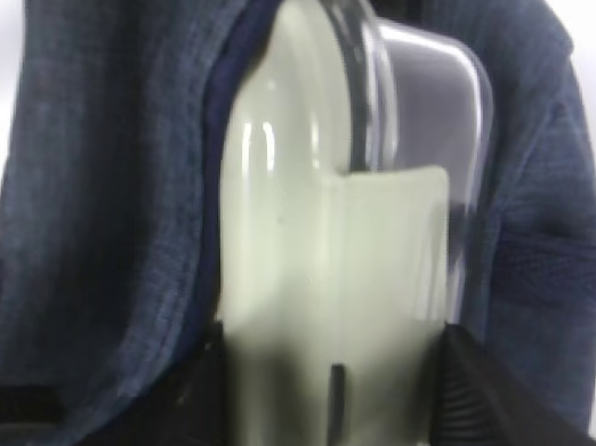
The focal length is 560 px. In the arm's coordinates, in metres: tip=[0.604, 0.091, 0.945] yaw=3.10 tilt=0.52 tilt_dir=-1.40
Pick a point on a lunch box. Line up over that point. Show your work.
Lunch box: at (333, 292)
Where the gripper would land: (329, 365)
Gap right in the picture: about 0.004 m
Gap up in the picture: about 0.016 m
Picture right, in the arm's axes = (cos(yaw), sin(yaw)) = (cos(3.10), sin(3.10)) = (-0.999, 0.042)
Picture up, in the arm's axes = (-sin(yaw), cos(yaw)) = (-0.042, -0.999)
Move = gap right * picture right + gap up * picture up = 0.004 * (-0.999, 0.042) + 0.016 * (-0.042, -0.999) = (-0.005, -0.016) m
New position = tip + move = (0.604, 0.091) + (-0.005, -0.016) = (0.599, 0.075) m
Distance to move = sqrt((-0.005)^2 + (-0.016)^2) = 0.017 m
Lined up to begin with (within 0.02 m)? 0.017 < 0.02, so yes
